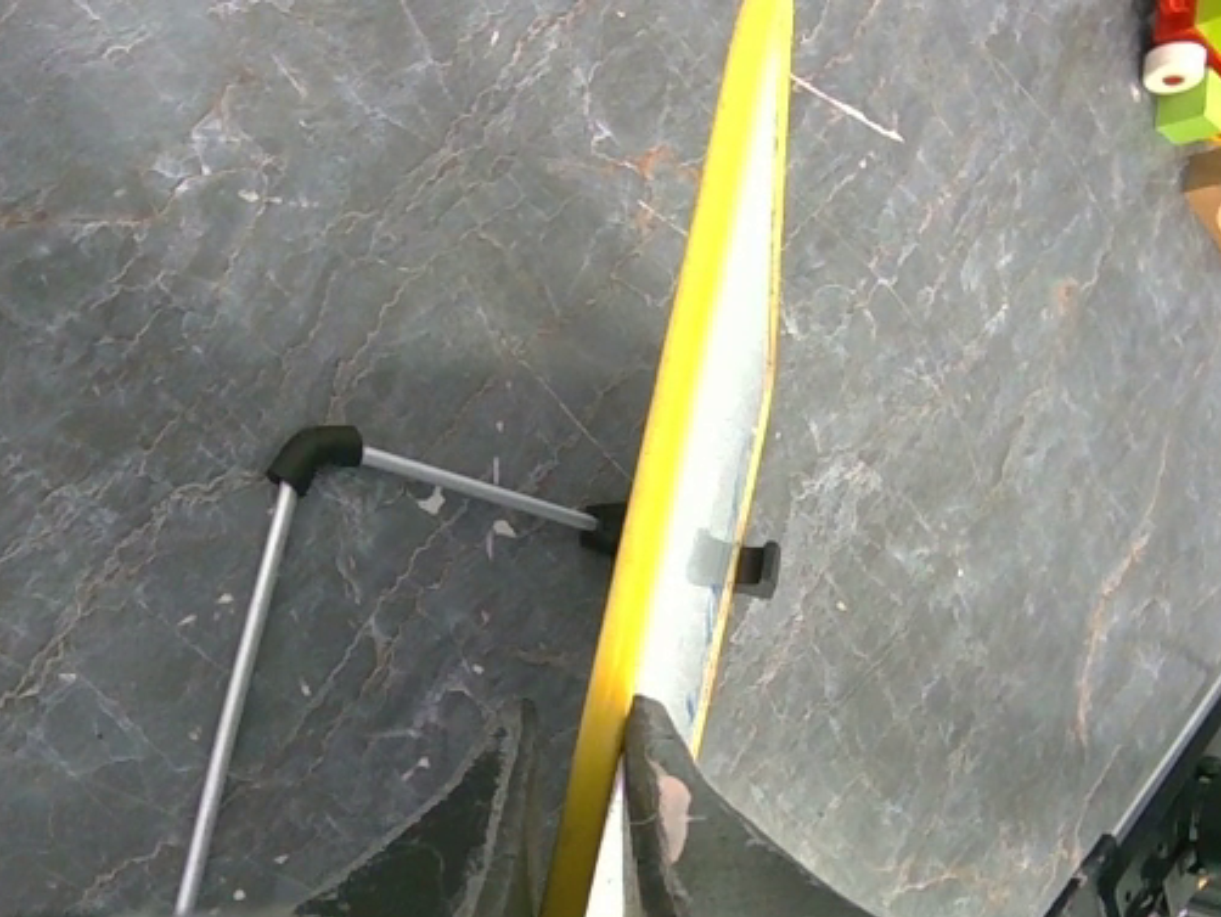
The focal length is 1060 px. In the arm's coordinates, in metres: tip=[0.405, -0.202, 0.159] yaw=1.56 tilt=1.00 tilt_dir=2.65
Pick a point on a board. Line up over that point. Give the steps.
Board: pixel (643, 667)
Going straight down, the gripper lands at: (246, 645)
Offset right in the image ≈ 0.003 m
Offset up in the image ≈ 0.008 m (as if seen from straight overhead; perspective puts the point's pixel below the landing spot)
Image right, in the arm's axes = (cos(yaw), sin(yaw)) = (cos(1.56), sin(1.56)) = (0.011, 1.000)
Image up, in the arm's axes = (-sin(yaw), cos(yaw)) = (-1.000, 0.011)
Move = offset right × image right + offset up × image up = 0.003 × (0.011, 1.000) + 0.008 × (-1.000, 0.011) = (-0.008, 0.003) m
New position = tip + move = (0.405, -0.202) + (-0.008, 0.003) = (0.397, -0.199) m
Distance to move = √((-0.008)² + 0.003²) = 0.009 m
Lined up before the move (within 0.02 m)? 0.009 < 0.02, so yes
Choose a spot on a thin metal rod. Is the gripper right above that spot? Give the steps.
Thin metal rod: pixel (285, 492)
Going straight down, the gripper lands at: (246, 645)
Offset right in the image ≈ 0.011 m
Offset up in the image ≈ 0.039 m
Image right, in the arm's axes = (cos(yaw), sin(yaw)) = (cos(1.56), sin(1.56)) = (0.011, 1.000)
Image up, in the arm's axes = (-sin(yaw), cos(yaw)) = (-1.000, 0.011)
Move = offset right × image right + offset up × image up = 0.011 × (0.011, 1.000) + 0.039 × (-1.000, 0.011) = (-0.039, 0.011) m
New position = tip + move = (0.405, -0.202) + (-0.039, 0.011) = (0.366, -0.191) m
Distance to move = √((-0.039)² + 0.011²) = 0.041 m
Lined up (within 0.02 m)? 0.041 ≥ 0.02, so no
